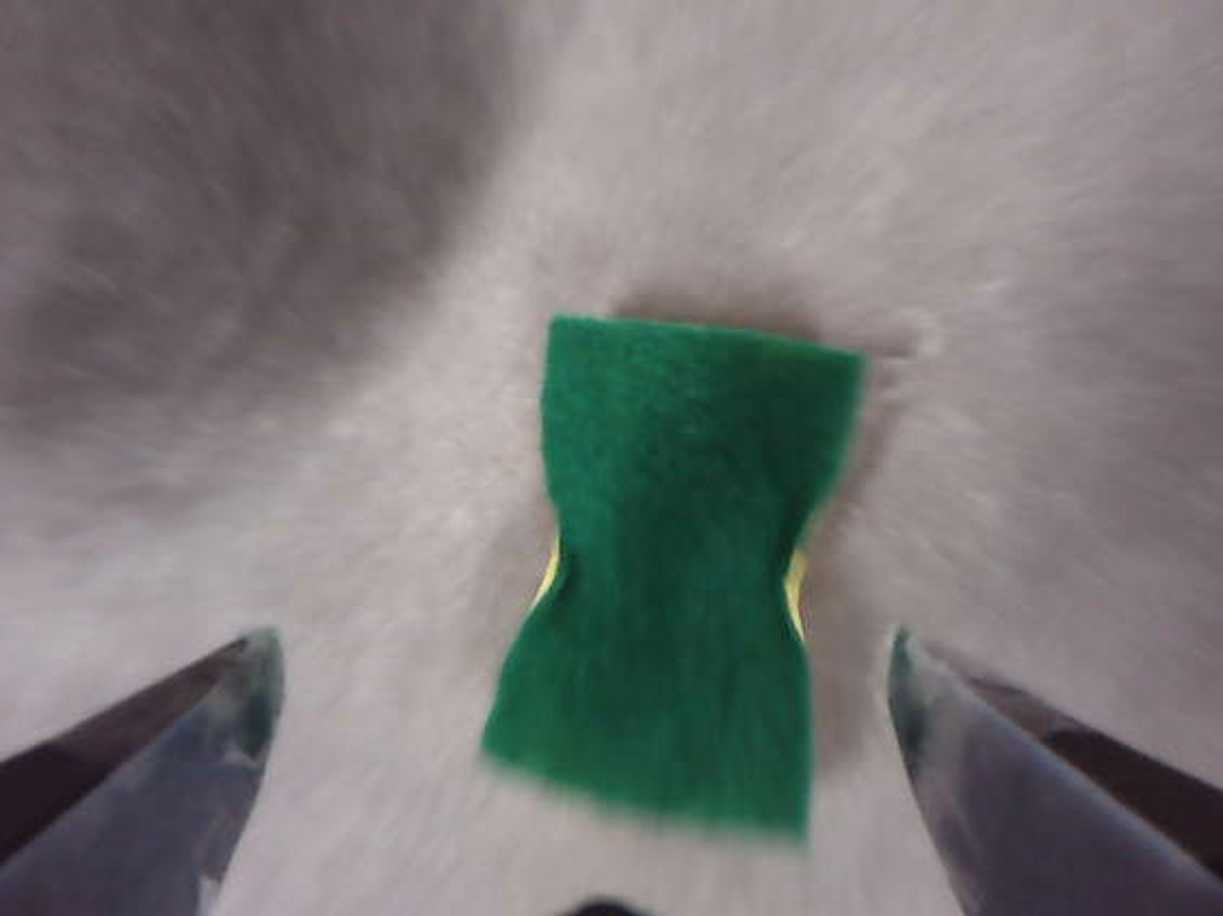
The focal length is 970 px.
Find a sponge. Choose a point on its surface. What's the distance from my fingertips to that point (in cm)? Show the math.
Where the fingertips would meet: at (587, 653), depth ≈ 13.4 cm
Sponge: at (654, 694), depth ≈ 19.5 cm
Forward = object depth − fingertip depth = 19.5 − 13.4 = 6.1 cm
Right of the fingertips ≈ 1.3 cm
Down from the fingertips ≈ 2.0 cm
Total distance = √(forward² + right² + down²) = √(6.1² + 1.3² + 2.0²) = 6.5 cm
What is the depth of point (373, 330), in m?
0.250
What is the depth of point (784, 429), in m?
0.195
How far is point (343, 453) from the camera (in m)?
0.247
